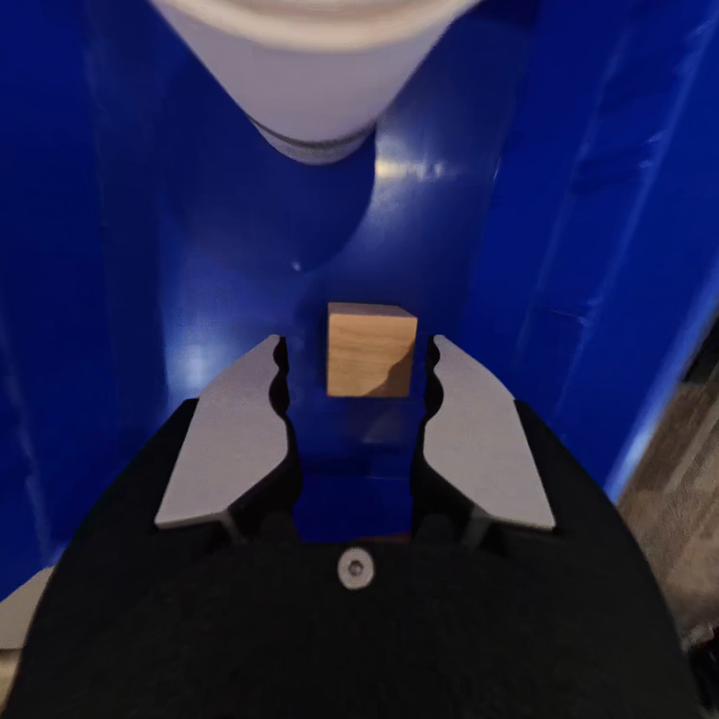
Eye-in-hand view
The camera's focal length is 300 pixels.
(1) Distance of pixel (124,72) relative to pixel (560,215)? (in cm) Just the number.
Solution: 18.5
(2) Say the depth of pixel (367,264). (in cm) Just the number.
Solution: 16.1
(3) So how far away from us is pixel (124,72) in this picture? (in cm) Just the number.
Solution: 12.4
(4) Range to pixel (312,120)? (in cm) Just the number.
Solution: 8.1
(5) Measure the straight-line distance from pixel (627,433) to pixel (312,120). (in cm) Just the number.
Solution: 12.7
